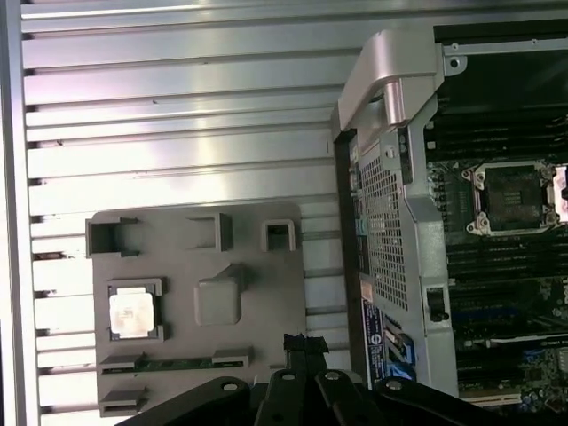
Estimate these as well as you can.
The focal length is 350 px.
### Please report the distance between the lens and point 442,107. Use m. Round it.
It's about 0.34 meters away.

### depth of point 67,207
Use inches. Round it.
Maybe 15 inches.

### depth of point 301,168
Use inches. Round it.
Roughly 15 inches from the viewpoint.

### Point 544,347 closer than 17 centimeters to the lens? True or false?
False.

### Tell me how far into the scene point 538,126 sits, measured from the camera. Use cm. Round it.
36 centimeters, roughly.

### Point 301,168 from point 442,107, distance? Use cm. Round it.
15 centimeters or so.

